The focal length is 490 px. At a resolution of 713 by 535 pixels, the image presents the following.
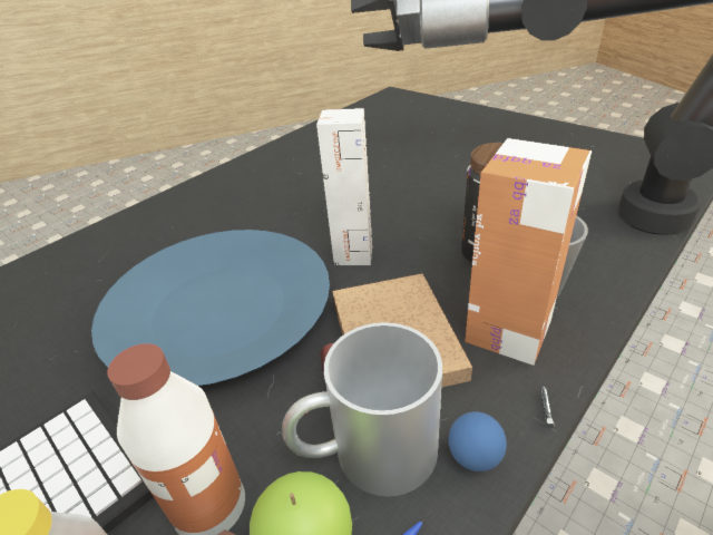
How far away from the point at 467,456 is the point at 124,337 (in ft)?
1.17

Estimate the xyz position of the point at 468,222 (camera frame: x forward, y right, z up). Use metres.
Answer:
(0.547, 0.125, 0.051)

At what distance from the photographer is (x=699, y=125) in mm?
518

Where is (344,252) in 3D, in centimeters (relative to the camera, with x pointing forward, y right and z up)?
(57.9, -1.4, 1.8)

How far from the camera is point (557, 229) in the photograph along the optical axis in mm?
362

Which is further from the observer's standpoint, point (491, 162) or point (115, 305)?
point (115, 305)

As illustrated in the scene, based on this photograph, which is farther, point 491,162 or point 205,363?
point 205,363

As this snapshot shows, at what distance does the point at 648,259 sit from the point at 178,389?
52.5 centimetres

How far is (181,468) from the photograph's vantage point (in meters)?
0.29

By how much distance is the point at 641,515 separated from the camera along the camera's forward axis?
1.08 m

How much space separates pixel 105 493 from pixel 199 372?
0.397 feet

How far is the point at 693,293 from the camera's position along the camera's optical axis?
1613mm

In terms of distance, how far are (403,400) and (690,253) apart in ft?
5.93

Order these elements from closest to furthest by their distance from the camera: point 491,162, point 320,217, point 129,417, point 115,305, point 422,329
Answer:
point 129,417
point 491,162
point 422,329
point 115,305
point 320,217

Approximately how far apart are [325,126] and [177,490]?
0.34m

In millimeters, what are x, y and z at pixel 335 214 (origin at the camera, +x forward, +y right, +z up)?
(547, -23, 59)

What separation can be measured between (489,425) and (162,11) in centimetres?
278.1

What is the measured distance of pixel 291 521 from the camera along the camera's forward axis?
29.6 centimetres

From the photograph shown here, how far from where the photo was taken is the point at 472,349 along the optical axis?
473mm

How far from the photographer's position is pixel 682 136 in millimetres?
526

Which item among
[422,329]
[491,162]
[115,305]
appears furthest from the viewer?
[115,305]

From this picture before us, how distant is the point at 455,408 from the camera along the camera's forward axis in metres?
0.42

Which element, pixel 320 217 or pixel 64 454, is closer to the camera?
pixel 64 454
